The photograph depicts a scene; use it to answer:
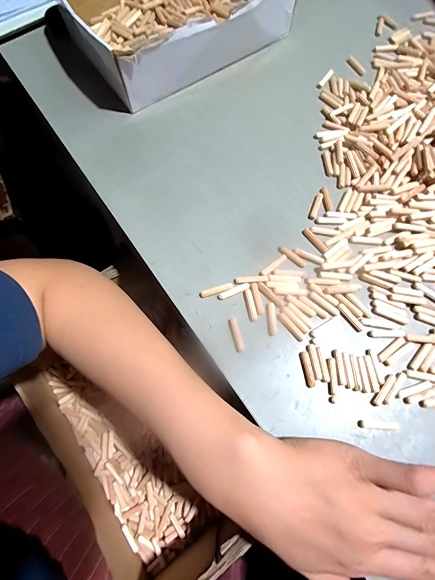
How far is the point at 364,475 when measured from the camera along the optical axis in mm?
203

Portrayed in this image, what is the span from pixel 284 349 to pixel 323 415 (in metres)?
0.059

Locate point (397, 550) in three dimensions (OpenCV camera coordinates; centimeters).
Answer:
(11.7, 16.9, 20.5)

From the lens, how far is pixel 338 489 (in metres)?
0.200

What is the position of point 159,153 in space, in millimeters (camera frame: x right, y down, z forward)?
(-61, -144, 333)

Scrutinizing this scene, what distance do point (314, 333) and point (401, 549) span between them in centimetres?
15.2

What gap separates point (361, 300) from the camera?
0.928 feet

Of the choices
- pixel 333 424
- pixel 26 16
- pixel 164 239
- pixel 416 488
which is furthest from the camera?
pixel 26 16

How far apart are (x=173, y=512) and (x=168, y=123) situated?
16.68 inches

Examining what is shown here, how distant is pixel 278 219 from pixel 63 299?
20.9cm

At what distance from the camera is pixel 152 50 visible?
29.9 cm

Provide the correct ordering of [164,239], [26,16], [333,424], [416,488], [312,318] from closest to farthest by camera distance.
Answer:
[416,488] → [333,424] → [312,318] → [164,239] → [26,16]

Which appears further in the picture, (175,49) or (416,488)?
(175,49)

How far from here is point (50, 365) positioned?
42.2 centimetres

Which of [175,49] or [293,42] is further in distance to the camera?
[293,42]

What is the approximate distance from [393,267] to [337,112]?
7.38 inches

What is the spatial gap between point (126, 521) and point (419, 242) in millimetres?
418

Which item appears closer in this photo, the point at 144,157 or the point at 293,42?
the point at 144,157

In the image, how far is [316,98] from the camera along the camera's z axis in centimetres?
36.3

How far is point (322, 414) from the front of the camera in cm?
25.3

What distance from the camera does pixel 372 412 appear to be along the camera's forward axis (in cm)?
25.4

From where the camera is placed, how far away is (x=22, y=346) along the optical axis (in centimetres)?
22.4

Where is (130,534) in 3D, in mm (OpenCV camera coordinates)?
(-94, 265, 342)
